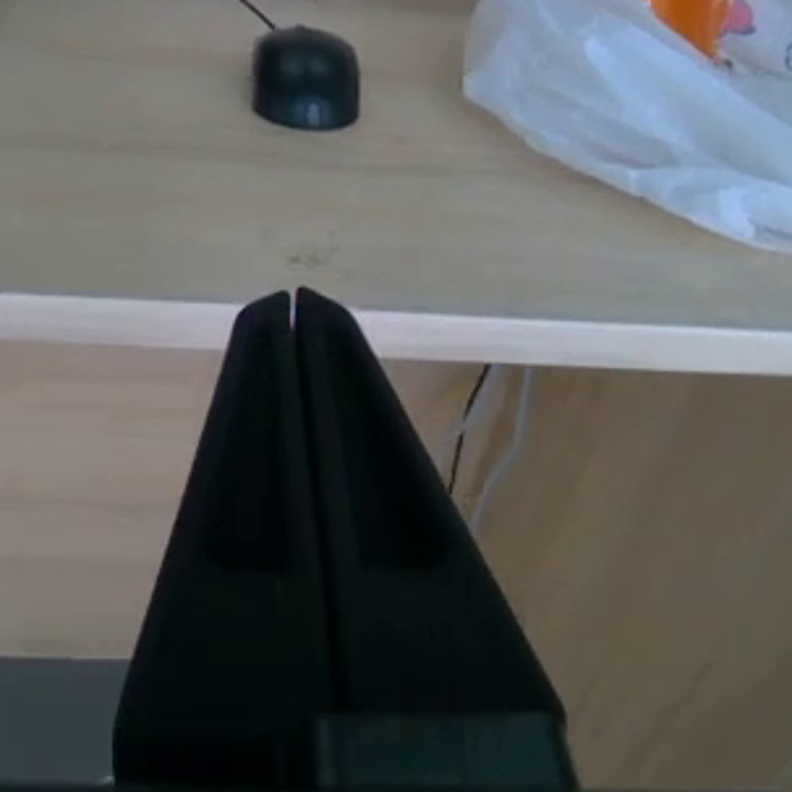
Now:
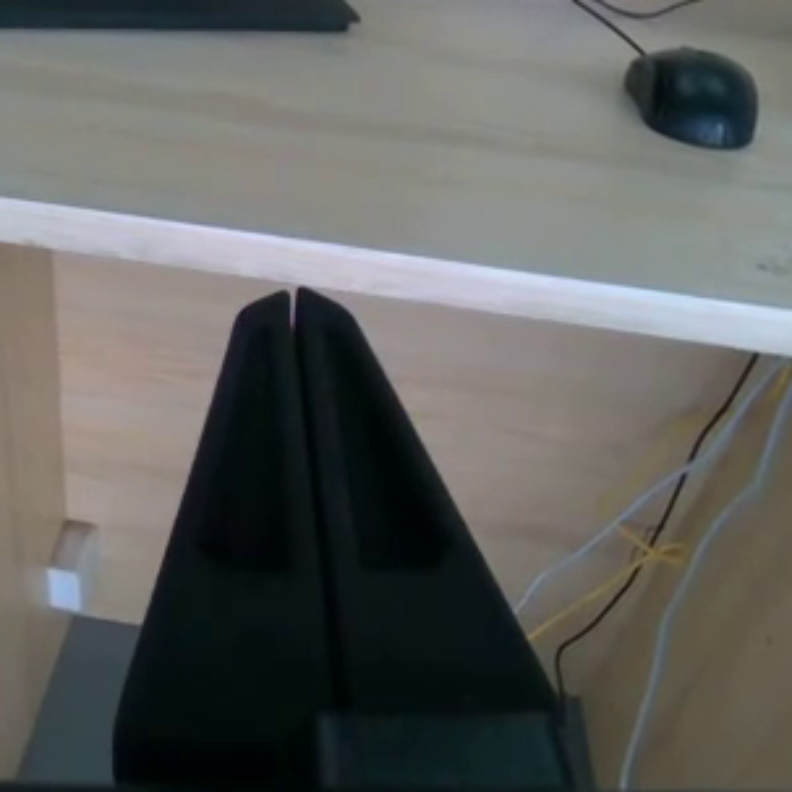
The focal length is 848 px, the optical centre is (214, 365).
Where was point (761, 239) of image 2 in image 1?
[301, 225]
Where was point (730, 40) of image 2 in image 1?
[383, 14]
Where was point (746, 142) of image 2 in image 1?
[349, 122]
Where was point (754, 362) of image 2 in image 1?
hidden
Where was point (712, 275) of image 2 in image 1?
[218, 271]
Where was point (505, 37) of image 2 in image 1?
[147, 27]
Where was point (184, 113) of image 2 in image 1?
out of view
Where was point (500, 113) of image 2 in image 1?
[89, 109]
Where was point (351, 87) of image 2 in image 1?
out of view
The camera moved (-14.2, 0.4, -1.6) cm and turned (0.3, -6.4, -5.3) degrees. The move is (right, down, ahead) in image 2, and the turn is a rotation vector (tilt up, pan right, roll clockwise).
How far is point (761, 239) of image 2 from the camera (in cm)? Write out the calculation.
In image 1: (301, 225)
Lens distortion: too large to triangulate
Estimated depth: about 32.3 cm
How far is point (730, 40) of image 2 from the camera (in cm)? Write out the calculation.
In image 1: (383, 14)
Lens distortion: too large to triangulate
Estimated depth: about 53.2 cm
